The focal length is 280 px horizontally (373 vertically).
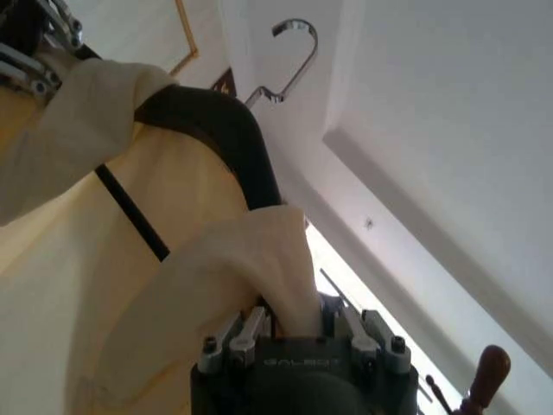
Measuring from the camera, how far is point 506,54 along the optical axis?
1300 mm

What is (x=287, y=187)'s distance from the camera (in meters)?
3.540

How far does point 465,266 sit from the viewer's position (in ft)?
7.577

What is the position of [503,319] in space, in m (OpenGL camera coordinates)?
(1.781, -0.629, -2.224)

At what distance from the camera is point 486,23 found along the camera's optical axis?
4.245 ft

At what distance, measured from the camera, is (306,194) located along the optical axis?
3.496m

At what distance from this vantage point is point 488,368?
104.1 cm

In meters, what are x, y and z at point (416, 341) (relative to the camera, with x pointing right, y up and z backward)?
(1.540, -1.070, -3.146)

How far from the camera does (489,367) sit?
104.3 cm

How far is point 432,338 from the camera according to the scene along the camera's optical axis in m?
3.119

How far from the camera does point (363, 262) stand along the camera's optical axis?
334.2 cm
